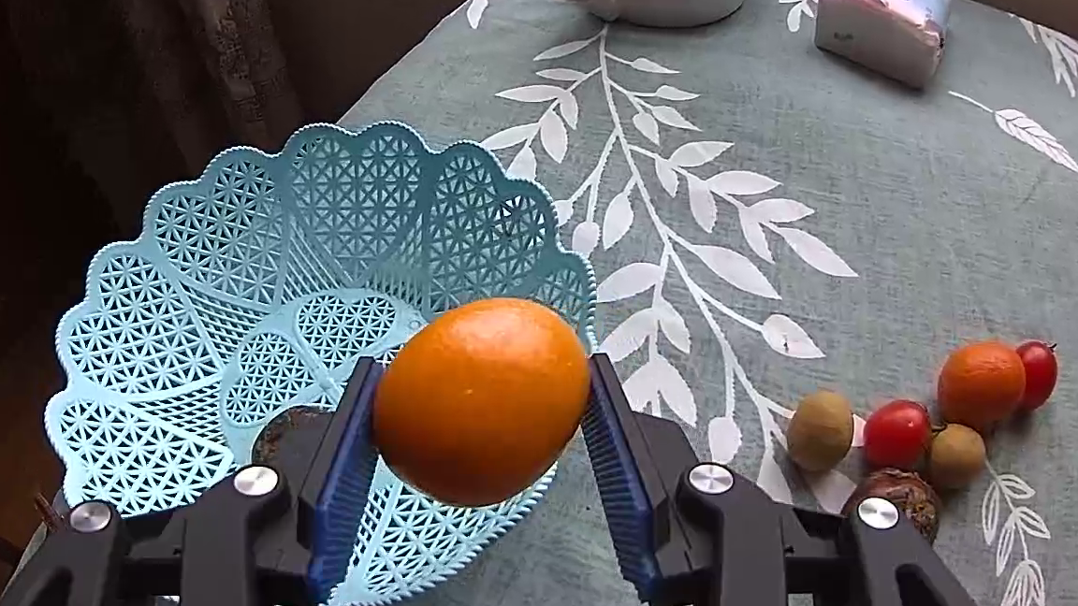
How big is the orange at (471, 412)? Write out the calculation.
Actual size: about 4.2 cm
Endpoints: (417, 488), (548, 307)
Apparent size = sqrt((548 - 417)^2 + (488 - 307)^2) = 223 px
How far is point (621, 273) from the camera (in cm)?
25.3
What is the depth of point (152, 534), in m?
0.065
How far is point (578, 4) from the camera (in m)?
0.440
